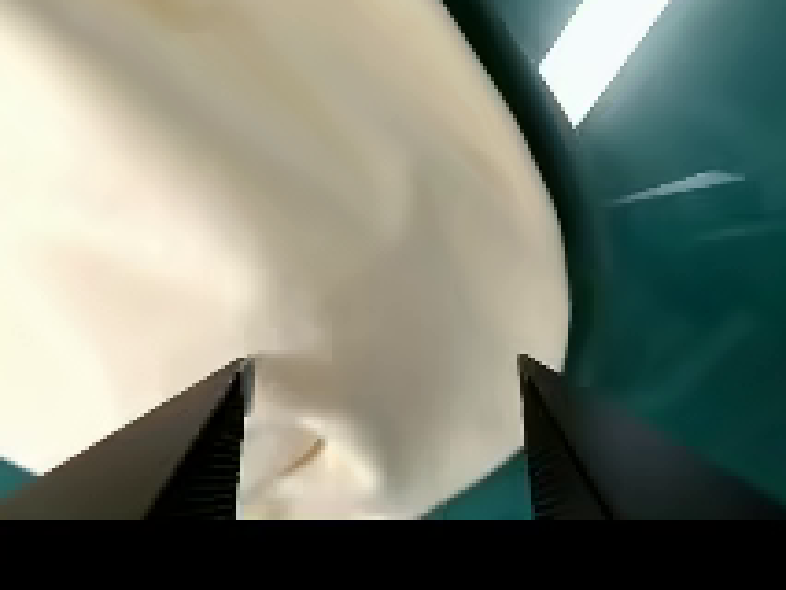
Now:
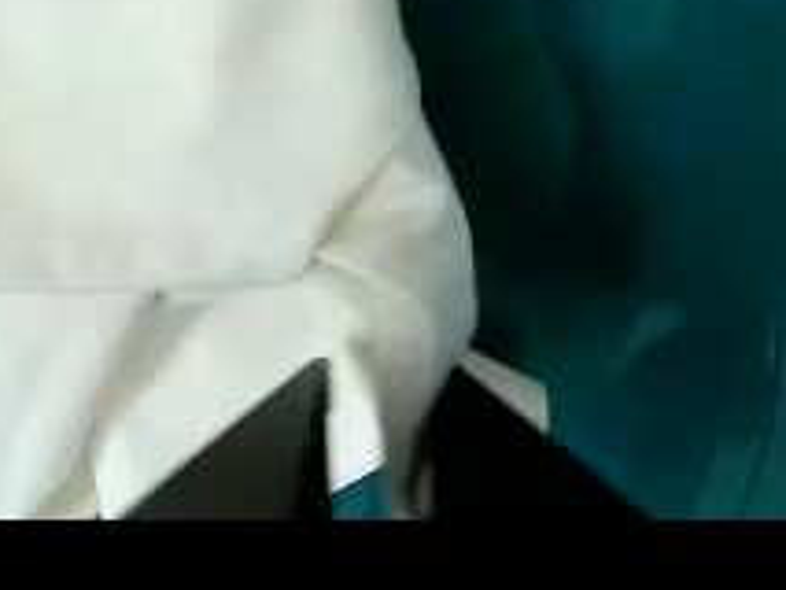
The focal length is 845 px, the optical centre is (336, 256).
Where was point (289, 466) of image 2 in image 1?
on the gripper
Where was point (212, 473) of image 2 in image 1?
on the gripper
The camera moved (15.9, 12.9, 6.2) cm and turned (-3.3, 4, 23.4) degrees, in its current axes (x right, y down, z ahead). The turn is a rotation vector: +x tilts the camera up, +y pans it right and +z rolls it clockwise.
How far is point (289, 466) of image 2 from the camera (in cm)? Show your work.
Match in image 1: it moves with the camera, so can't triangulate
Depth ≈ 12.0 cm
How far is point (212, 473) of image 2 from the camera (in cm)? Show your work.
Match in image 1: it moves with the camera, so can't triangulate
Depth ≈ 11.5 cm
